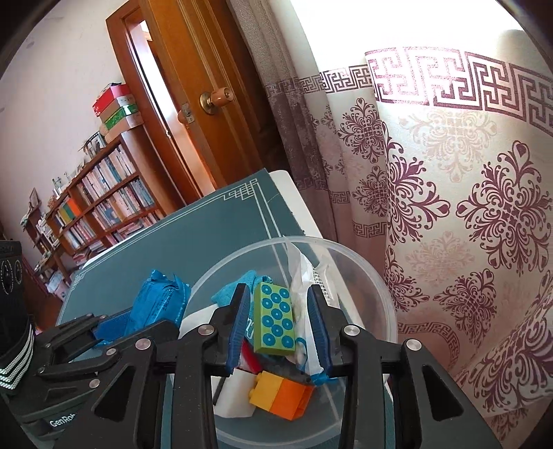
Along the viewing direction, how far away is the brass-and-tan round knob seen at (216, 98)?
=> 17.7 inches
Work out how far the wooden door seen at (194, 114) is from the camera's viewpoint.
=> 17.5 inches
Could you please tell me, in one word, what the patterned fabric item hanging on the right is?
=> Curtain
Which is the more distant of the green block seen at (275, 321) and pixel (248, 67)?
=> pixel (248, 67)
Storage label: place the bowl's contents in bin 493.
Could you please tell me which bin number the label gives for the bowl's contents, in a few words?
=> Bin 493
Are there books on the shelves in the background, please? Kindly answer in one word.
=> Yes
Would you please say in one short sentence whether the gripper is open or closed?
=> The gripper is open.
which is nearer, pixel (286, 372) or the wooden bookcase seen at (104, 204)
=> pixel (286, 372)
